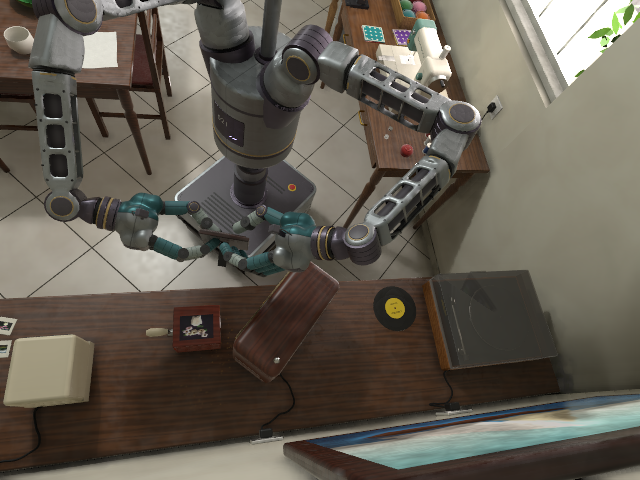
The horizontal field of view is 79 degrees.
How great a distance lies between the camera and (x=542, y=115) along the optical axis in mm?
1646

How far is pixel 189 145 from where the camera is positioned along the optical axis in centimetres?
252.3

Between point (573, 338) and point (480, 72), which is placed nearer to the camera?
point (573, 338)

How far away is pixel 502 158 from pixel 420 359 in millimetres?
1082

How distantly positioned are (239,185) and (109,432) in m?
1.195

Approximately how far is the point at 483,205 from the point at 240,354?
1514 mm

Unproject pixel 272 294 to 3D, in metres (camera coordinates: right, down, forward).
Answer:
(-0.144, 0.165, 1.180)

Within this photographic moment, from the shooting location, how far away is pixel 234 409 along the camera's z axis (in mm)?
1235

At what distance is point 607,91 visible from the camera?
1.367 m

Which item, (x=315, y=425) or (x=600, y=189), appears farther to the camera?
(x=600, y=189)

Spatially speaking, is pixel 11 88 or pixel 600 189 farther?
pixel 11 88

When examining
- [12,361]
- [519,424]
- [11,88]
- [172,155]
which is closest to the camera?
[519,424]

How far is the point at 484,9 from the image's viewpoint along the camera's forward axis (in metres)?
1.989

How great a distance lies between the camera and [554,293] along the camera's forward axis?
1607 millimetres

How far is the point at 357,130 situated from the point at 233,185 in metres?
1.170

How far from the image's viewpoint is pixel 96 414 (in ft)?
3.780

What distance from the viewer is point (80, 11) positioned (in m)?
0.856

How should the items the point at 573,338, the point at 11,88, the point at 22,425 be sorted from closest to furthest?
the point at 22,425 → the point at 573,338 → the point at 11,88

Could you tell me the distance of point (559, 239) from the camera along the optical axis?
1.577 m

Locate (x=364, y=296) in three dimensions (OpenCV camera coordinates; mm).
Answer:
(170, 216, 1487)

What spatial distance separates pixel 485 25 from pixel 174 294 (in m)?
1.968

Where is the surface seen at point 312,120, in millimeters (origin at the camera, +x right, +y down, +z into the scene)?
(-55, -869, 2828)

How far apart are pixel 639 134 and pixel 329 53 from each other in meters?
1.045
